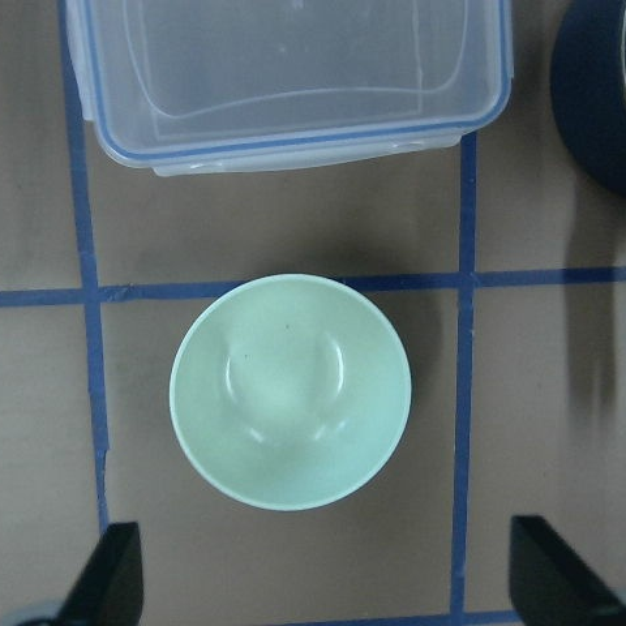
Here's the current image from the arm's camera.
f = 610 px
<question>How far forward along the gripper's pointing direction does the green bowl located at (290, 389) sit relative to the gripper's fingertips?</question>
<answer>approximately 0.231 metres</answer>
